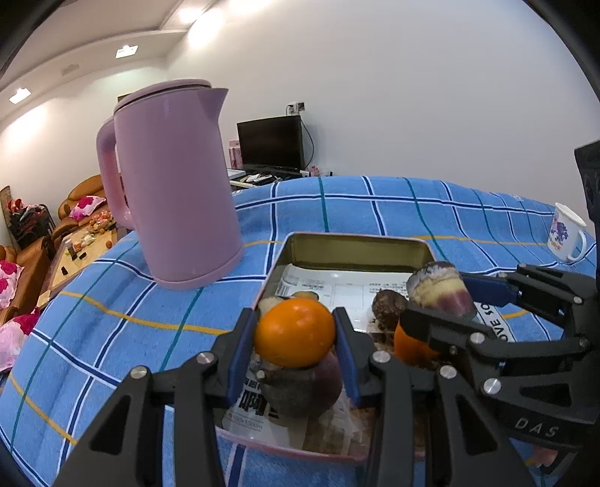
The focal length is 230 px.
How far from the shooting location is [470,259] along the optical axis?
0.249 m

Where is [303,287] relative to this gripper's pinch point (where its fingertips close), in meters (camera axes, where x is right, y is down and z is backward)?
(0.010, -0.003, -0.104)

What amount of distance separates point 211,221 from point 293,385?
0.189 metres

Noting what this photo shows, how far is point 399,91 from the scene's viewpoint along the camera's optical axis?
1.009 m

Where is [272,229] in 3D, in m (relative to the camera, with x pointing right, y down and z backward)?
(-0.032, -0.040, -0.340)

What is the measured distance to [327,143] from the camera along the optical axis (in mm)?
1551

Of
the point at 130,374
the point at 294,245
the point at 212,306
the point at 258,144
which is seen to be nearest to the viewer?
the point at 130,374

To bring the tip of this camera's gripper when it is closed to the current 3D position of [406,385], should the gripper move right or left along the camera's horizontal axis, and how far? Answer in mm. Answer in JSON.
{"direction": "right", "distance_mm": 37}

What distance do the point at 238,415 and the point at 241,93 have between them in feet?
8.202

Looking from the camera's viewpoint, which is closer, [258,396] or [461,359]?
[461,359]

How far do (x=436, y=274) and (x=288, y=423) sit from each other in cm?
13.1

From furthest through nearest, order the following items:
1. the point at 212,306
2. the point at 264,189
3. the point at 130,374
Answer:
the point at 264,189 → the point at 212,306 → the point at 130,374

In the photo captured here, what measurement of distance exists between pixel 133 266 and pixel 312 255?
0.804 ft

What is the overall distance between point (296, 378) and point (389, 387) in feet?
0.192

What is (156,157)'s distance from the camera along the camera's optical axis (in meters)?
0.172

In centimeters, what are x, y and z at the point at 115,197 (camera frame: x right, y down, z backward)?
(-24.6, -8.1, -23.7)

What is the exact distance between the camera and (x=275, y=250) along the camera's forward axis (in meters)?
0.302

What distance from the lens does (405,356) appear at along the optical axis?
0.435 ft

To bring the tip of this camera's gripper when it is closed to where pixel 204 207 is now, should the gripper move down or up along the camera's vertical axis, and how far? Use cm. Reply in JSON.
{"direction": "up", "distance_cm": 8.6}

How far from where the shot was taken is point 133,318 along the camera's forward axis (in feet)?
0.652

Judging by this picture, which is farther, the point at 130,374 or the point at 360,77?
the point at 360,77

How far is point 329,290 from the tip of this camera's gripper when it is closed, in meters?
0.105

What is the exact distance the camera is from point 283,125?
156.9 centimetres

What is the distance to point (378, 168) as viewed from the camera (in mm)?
1378

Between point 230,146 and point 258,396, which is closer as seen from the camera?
point 258,396

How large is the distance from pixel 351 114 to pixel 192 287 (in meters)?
1.542

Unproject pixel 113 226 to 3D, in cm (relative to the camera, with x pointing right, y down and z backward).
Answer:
(-140.0, -23.3, -135.9)
